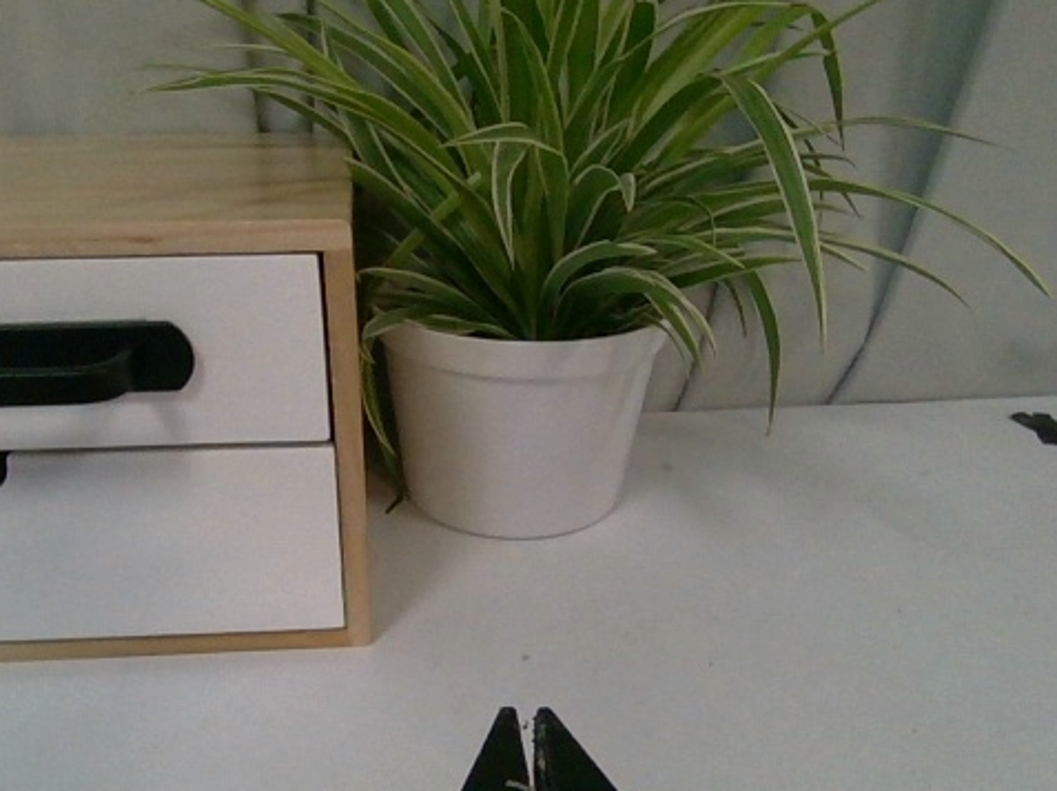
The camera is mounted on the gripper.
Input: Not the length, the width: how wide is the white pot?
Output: about 138 mm
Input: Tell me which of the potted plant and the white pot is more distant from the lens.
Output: the white pot
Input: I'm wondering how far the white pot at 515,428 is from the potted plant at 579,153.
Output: about 143 mm
